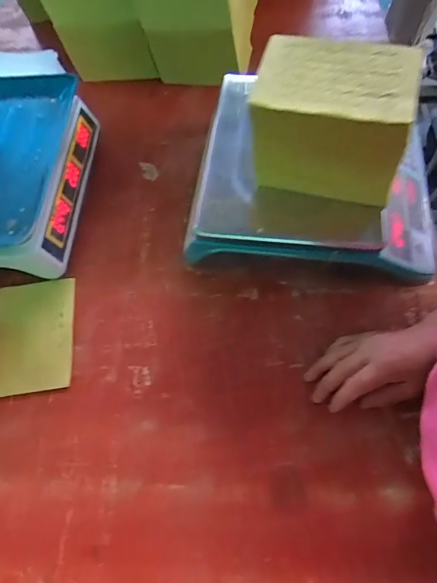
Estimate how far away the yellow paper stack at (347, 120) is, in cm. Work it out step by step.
Endpoints: (250, 109), (417, 109)
Physical size ≈ 19.6 cm
Size in pixels = 417 - 250 = 167 px
Focal length ≈ 370 px
Distance = focal length · physical size / size in pixels = 370 · 19.6 / 167 = 43.4 cm
